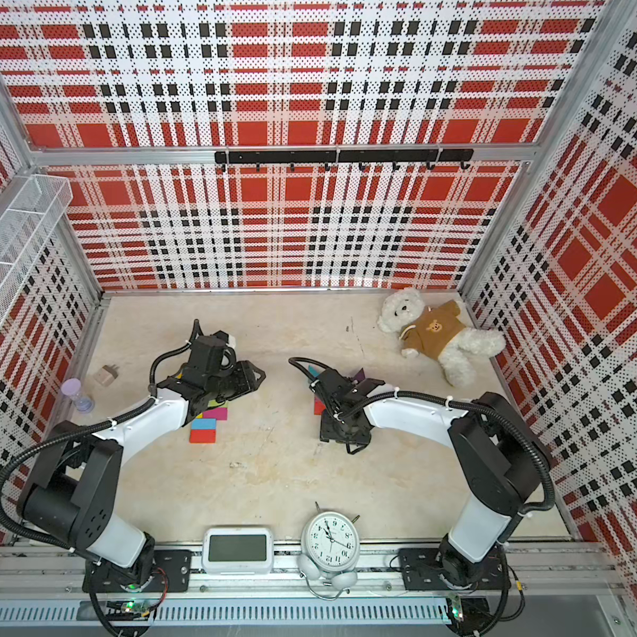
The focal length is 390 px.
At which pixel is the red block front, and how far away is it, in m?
(195, 436), 0.915 m
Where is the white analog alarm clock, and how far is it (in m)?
(330, 539), 0.746 m
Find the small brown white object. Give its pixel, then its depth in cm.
(106, 375), 101.5 cm
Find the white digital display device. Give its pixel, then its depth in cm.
(250, 551), 72.9 cm
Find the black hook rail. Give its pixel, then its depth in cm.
(222, 158), 89.9 cm
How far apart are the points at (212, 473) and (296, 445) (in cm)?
20.5
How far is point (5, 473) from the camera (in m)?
0.425
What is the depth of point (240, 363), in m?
0.801
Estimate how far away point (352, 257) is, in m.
1.214
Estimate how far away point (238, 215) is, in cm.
107.7
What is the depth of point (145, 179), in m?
0.980
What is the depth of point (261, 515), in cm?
81.9
